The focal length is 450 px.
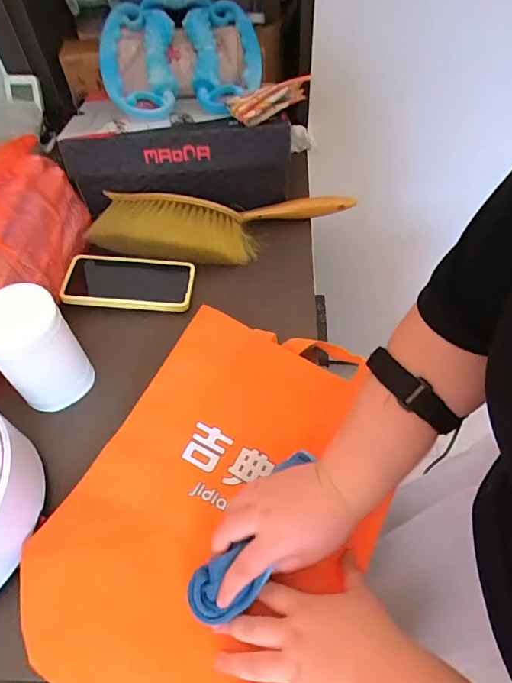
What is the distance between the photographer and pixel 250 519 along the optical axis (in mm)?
382

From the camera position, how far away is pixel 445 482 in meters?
0.53

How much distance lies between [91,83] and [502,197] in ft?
2.18

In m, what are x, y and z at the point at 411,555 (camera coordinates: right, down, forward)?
(0.216, 0.296, 0.625)

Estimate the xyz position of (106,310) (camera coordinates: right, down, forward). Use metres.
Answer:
(-0.196, -0.041, 0.586)

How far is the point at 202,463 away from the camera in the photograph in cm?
46.4

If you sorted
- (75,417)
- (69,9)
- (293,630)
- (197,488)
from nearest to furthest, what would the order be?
(293,630)
(197,488)
(75,417)
(69,9)

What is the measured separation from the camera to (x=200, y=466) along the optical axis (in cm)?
46.2

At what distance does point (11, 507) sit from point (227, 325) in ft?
0.89

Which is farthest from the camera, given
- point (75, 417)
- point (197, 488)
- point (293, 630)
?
point (75, 417)

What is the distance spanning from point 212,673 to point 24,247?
1.548ft

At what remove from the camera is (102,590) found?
0.38 meters

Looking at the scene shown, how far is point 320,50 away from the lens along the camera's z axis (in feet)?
2.41

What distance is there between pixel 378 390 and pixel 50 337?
1.044ft

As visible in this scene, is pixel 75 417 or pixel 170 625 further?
pixel 75 417

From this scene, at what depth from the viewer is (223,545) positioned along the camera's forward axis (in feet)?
1.26

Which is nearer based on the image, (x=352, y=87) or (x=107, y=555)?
(x=107, y=555)

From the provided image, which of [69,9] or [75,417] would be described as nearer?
[75,417]

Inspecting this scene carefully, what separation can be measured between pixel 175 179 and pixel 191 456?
391mm

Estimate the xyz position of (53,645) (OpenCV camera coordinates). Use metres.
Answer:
(-0.159, 0.238, 0.355)

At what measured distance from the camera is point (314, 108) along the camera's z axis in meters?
0.77

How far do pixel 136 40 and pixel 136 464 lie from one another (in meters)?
0.63

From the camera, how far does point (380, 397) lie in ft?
1.22
